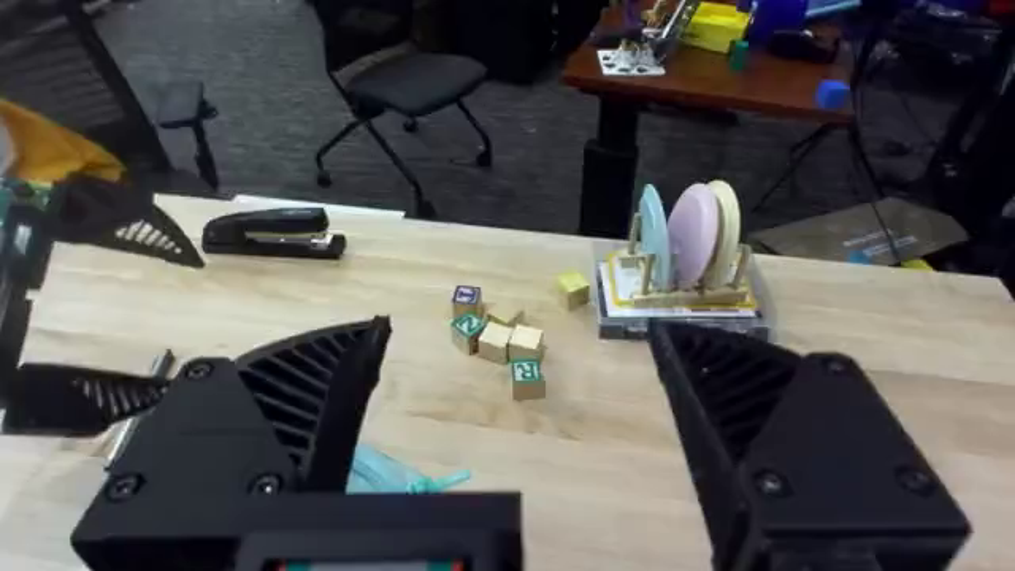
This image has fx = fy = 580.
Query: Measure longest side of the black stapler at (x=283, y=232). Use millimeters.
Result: 158 millimeters
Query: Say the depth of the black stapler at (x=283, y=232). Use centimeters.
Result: 73.7 centimeters
